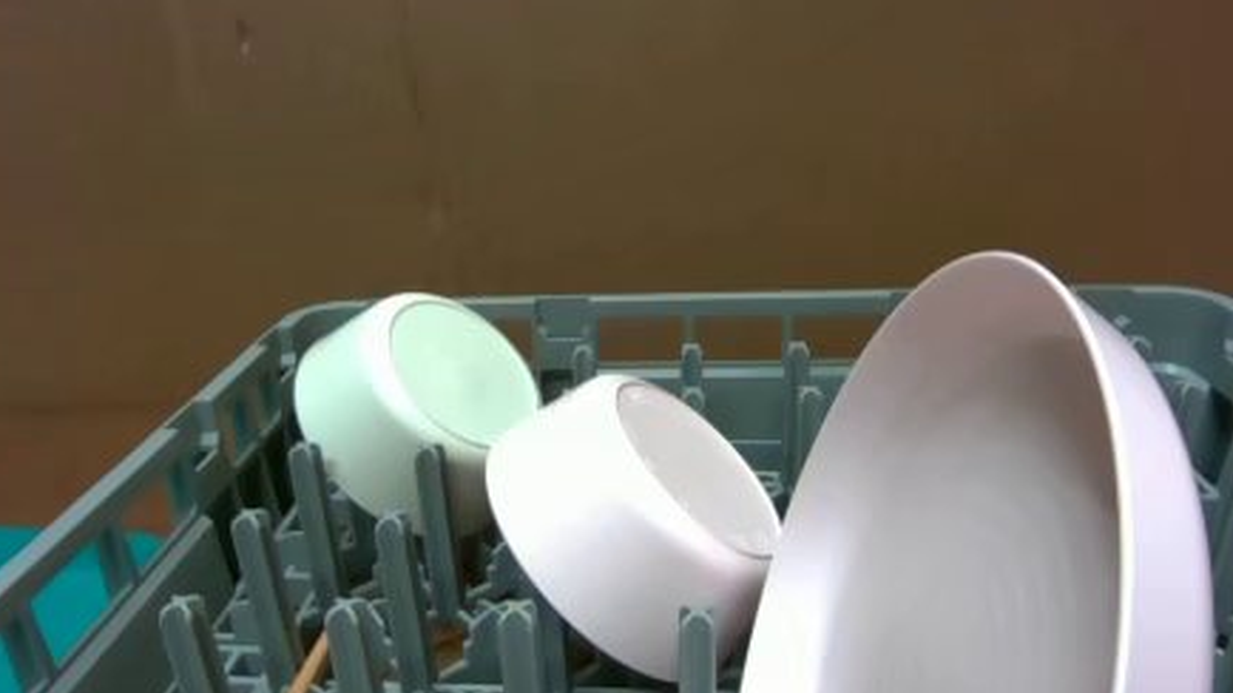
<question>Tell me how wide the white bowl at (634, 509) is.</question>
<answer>Roughly 10.2 cm</answer>
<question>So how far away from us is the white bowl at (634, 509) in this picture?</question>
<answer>Roughly 29.0 cm</answer>
